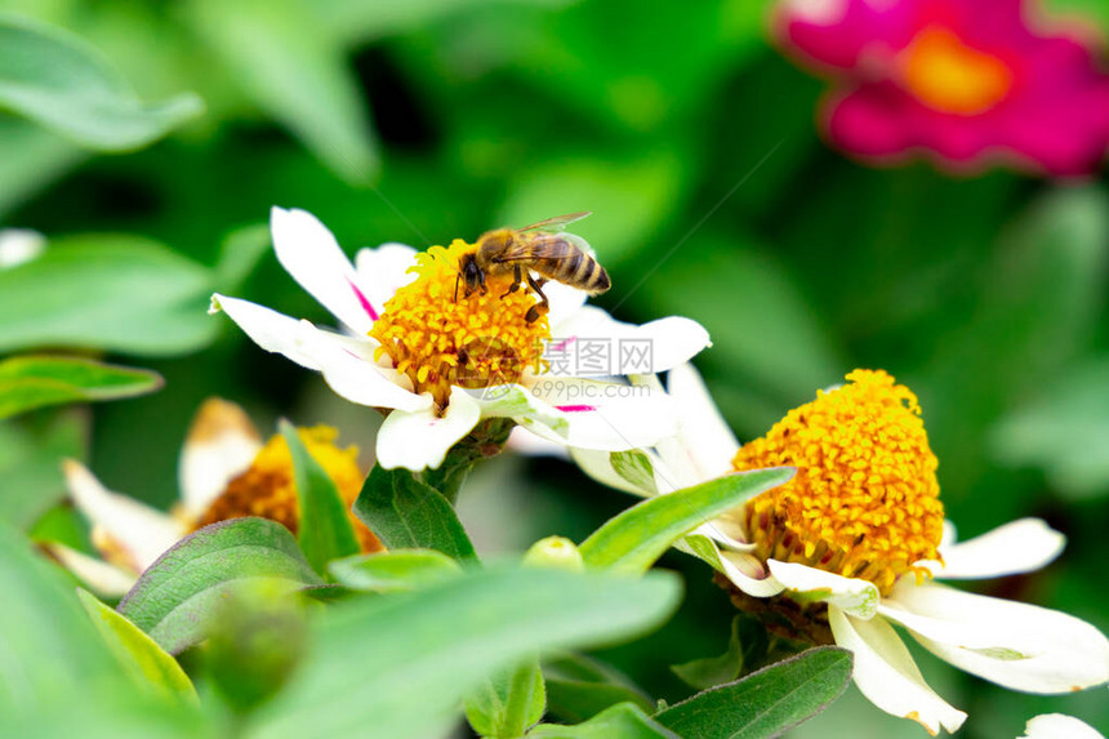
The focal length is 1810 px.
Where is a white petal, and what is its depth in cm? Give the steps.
Location: (323, 356)
Opposite edges: (212, 297), (426, 408)
Apparent size = sqrt((426 - 212)^2 + (408 - 297)^2) = 241 px
Actual size ≈ 2.0 cm
Distance from the camera = focal length * actual size / apparent size = 1810 * 2.0 / 241 = 15.0 cm
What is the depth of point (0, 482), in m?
0.199
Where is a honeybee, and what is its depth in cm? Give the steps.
Location: (534, 258)
Opposite edges: (459, 262), (596, 259)
Apparent size = sqrt((596 - 459)^2 + (262 - 259)^2) = 137 px
Actual size ≈ 1.4 cm
Distance from the camera = focal length * actual size / apparent size = 1810 * 1.4 / 137 = 18.5 cm
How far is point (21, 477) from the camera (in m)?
0.200
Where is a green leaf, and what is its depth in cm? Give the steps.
Location: (672, 520)
Opposite edges: (584, 559), (791, 468)
Apparent size = sqrt((791 - 584)^2 + (559 - 468)^2) = 226 px
Actual size ≈ 1.8 cm
Distance from the camera = focal length * actual size / apparent size = 1810 * 1.8 / 226 = 14.4 cm
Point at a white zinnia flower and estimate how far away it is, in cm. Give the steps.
Location: (459, 347)
Opposite edges: (215, 297), (664, 401)
Apparent size = sqrt((664 - 215)^2 + (401 - 297)^2) = 461 px
Actual size ≈ 4.1 cm
Distance from the camera = focal length * actual size / apparent size = 1810 * 4.1 / 461 = 16.1 cm
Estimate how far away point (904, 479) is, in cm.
16.4
